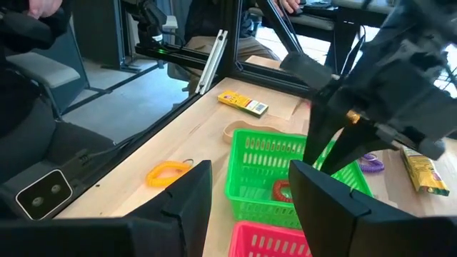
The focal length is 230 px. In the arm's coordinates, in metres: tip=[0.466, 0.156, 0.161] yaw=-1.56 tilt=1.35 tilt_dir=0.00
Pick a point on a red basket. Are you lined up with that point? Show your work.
Red basket: pixel (262, 240)
Going straight down, the gripper lands: below the picture
Gap right in the picture ≈ 0.023 m
Gap up in the picture ≈ 0.036 m
Picture right, in the arm's axes = (cos(yaw), sin(yaw)) = (cos(-1.56), sin(-1.56)) = (0.011, -1.000)
Picture up, in the arm's axes = (-sin(yaw), cos(yaw)) = (1.000, 0.011)
Move = gap right × picture right + gap up × picture up = 0.023 × (0.011, -1.000) + 0.036 × (1.000, 0.011) = (0.036, -0.023) m
Goal = tip + move = (0.466, 0.156) + (0.036, -0.023) = (0.502, 0.133) m
Distance to move = √(0.036² + (-0.023)²) = 0.043 m
Lined up (within 0.02 m)? 0.043 ≥ 0.02, so no
